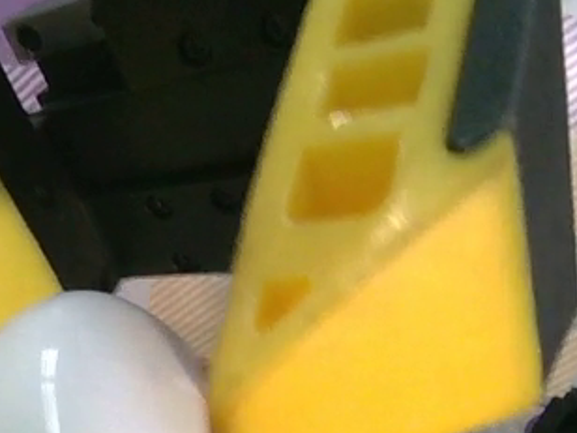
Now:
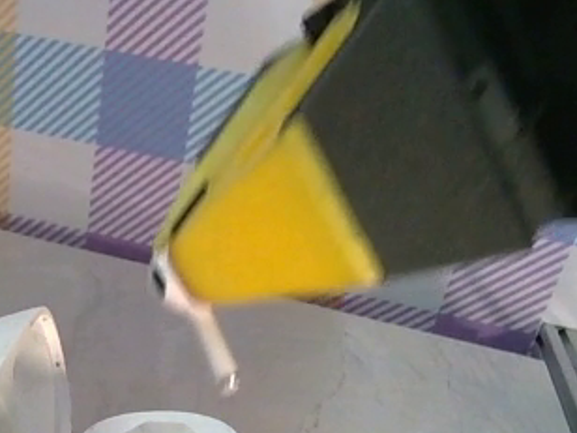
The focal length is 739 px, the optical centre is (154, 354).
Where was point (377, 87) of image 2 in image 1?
moved
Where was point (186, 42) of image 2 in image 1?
hidden
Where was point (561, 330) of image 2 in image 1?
hidden
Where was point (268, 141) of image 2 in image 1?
moved
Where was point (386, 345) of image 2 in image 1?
hidden
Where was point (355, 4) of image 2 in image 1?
moved
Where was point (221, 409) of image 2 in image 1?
out of view
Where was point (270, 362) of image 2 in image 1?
out of view
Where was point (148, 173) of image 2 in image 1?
hidden
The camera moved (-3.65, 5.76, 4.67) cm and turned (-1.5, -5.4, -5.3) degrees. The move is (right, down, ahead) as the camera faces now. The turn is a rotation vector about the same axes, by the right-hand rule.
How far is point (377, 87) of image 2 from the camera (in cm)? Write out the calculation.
Same point in image 1: it moved, so can't triangulate
Depth by eye ≈ 13.2 cm
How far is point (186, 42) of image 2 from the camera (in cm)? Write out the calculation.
Same point in image 1: hidden, so can't triangulate
Depth by eye ≈ 64.6 cm
